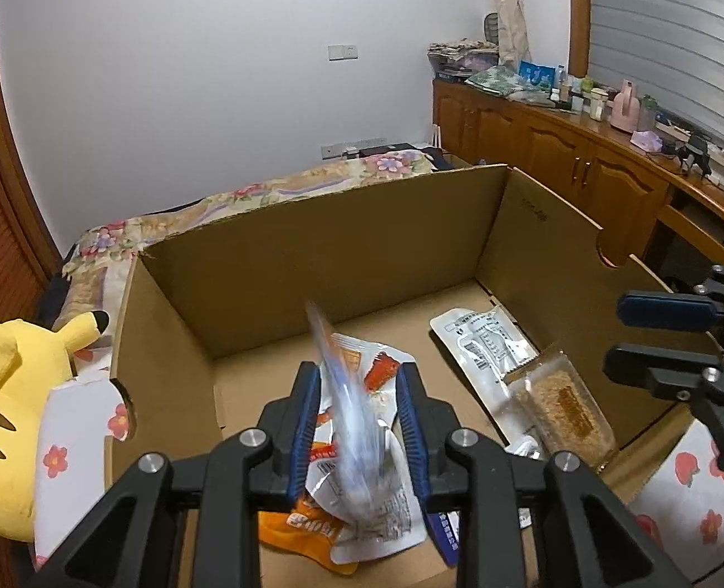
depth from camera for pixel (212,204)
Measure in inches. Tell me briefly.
Pixel (212,204) has a depth from the camera of 42.8 inches.

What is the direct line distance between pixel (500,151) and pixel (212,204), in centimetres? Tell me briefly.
The distance separating pixel (500,151) and pixel (212,204) is roughly 138.5 centimetres.

